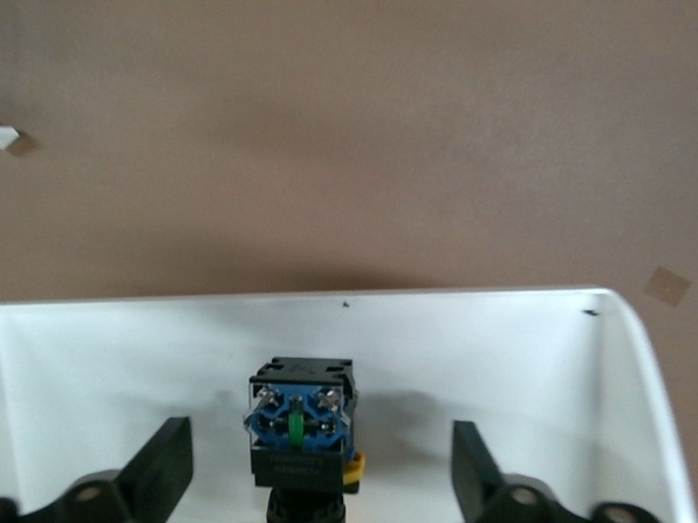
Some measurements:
Give the depth of the spot at pixel (239, 128) relative to the camera.
Answer:
0.384m.
Can you tell me which is farther away, the spot at pixel (31, 31) or the spot at pixel (123, 440)?
Answer:
It would be the spot at pixel (31, 31).
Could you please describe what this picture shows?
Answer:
A small black and blue electrical-looking component with a green part and a yellow part stands in a white container on a brown surface, with black gripper fingers on either side.
Determine whether the point at (300, 432) is located at a distance greater than 0.083m from the camera. Return a boolean.
Answer:
true
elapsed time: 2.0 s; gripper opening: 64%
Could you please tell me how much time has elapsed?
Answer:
2.0 s
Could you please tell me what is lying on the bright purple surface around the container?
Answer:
The surface is actually brown.
how far between the point at (300, 432) and the spot at pixel (31, 31)
Answer:
Estimated: 0.439m.
